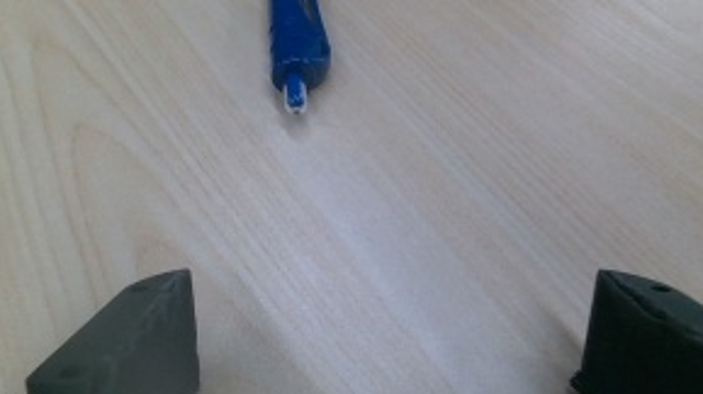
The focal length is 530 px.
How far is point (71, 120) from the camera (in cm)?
13.8
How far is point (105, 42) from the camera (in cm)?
15.4
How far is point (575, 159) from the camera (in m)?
0.131
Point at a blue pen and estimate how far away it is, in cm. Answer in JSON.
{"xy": [300, 47], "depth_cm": 13.7}
